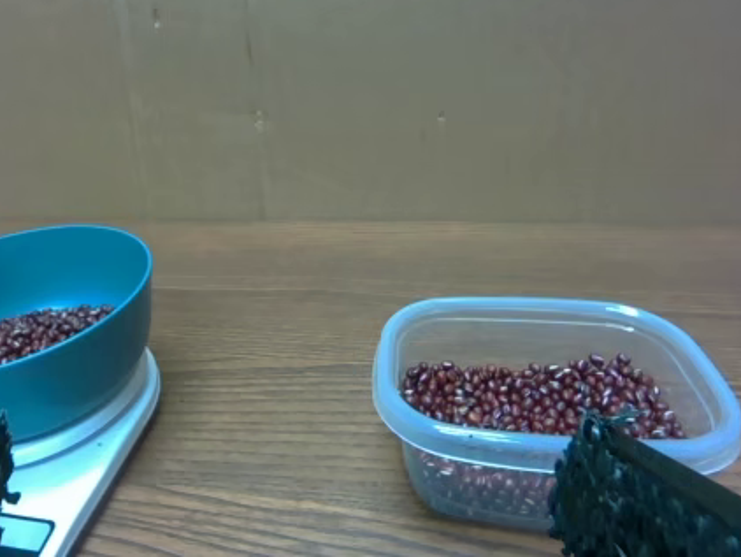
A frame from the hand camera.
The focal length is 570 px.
gap fingertips the white kitchen scale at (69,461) ... 26.5 cm
the bright blue bowl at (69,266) L-R distance from jaws ... left: 16.1 cm
